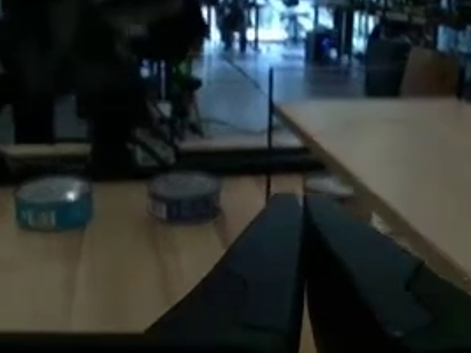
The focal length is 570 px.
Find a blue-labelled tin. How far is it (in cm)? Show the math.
Position in the image: (53, 197)
Opposite edges: (16, 203), (92, 203)
Size in the image = 92 - 16 = 76 px
Real size: about 7.6 cm
Distance from the camera = focal length * real size / size in the image = 570 * 7.6 / 76 = 57.0 cm
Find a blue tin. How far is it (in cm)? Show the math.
Position in the image: (181, 192)
Opposite edges: (150, 197), (218, 197)
Size in the image = 218 - 150 = 68 px
Real size: about 7.4 cm
Distance from the camera = focal length * real size / size in the image = 570 * 7.4 / 68 = 62.0 cm
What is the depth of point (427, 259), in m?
0.266
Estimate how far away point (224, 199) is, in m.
0.688
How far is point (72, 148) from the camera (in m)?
0.806
